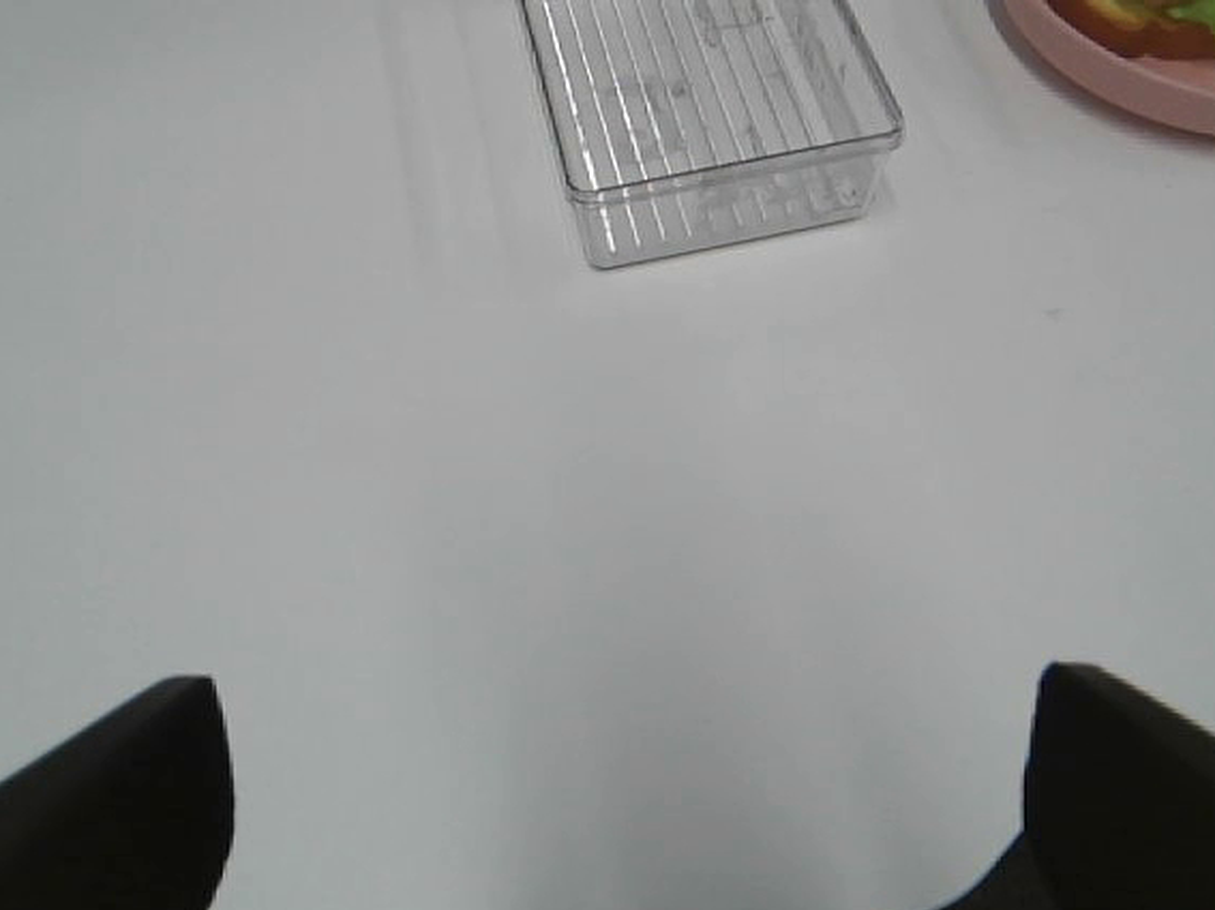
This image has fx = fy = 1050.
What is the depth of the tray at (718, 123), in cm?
45.5
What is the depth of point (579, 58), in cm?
50.1
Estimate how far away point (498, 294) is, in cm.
43.5
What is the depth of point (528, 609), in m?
0.367
